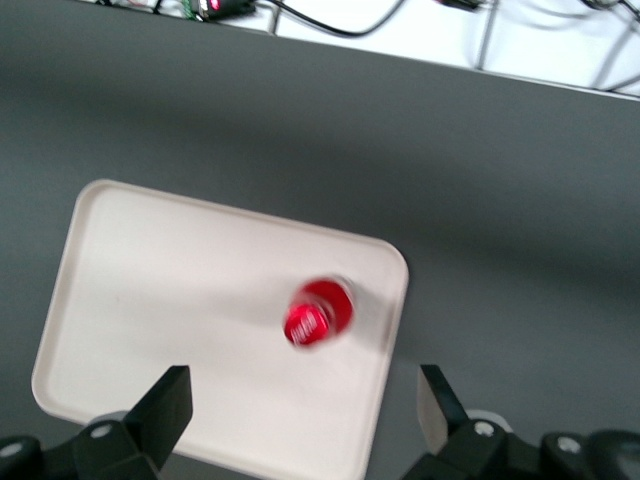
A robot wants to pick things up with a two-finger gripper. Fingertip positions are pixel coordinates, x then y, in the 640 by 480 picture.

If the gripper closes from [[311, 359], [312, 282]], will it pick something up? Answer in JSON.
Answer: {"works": true}

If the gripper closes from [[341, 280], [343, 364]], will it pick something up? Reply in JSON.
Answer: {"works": false, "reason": "slips"}

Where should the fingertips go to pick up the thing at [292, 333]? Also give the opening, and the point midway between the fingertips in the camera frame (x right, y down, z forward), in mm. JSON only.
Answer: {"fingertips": [[275, 318], [347, 323]], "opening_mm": 56, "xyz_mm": [-10, 61, 295]}

